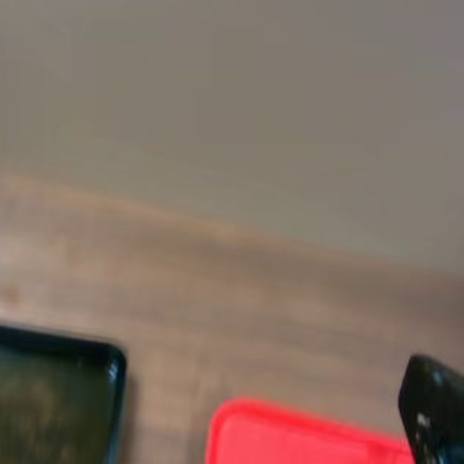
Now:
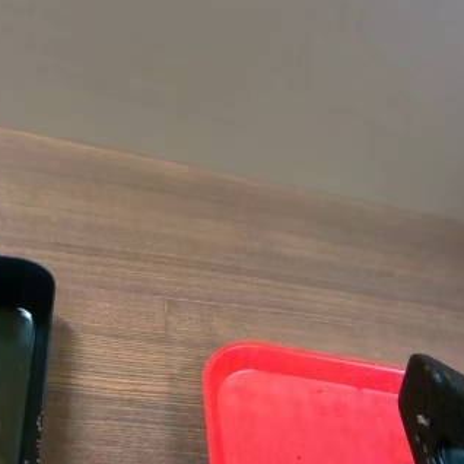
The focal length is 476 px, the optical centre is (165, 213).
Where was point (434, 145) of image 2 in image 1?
[448, 220]
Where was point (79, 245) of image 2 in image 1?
[146, 311]
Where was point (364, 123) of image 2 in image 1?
[384, 202]
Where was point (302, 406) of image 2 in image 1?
[272, 445]
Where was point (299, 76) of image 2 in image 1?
[328, 168]
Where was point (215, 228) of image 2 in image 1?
[245, 293]
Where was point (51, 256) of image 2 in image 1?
[127, 321]
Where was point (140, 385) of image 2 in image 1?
[174, 422]
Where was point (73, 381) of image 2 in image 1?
[135, 416]
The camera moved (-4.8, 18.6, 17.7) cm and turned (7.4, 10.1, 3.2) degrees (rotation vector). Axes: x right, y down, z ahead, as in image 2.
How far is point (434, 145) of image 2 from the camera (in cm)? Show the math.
In image 1: (448, 220)
Lens distortion: small
Without the rotation = (448, 220) rotated by (-7.4, -10.1, -3.2) degrees = (347, 266)
Disparity in y = 266 - 145 = 121 px
Pixels from centre = 266 - 213 = 53 px
Depth = (focal length × move down - pixels from centre × move ahead) / disparity = (476 × 18.6 - 53 × 17.7) / 121 = (8853.6 - 938.1) / 121 = 7915.5 / 121 = 65.4 cm
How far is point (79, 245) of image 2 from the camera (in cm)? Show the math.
In image 1: (146, 311)
Lens distortion: small
Without the rotation = (146, 311) rotated by (-7.4, -10.1, -3.2) degrees = (66, 384)
Disparity in y = 384 - 245 = 139 px
Pixels from centre = 384 - 213 = 171 px
Depth = (focal length × move down - pixels from centre × move ahead) / disparity = (476 × 18.6 - 171 × 17.7) / 139 = (8853.6 - 3026.7) / 139 = 5826.9 / 139 = 41.9 cm
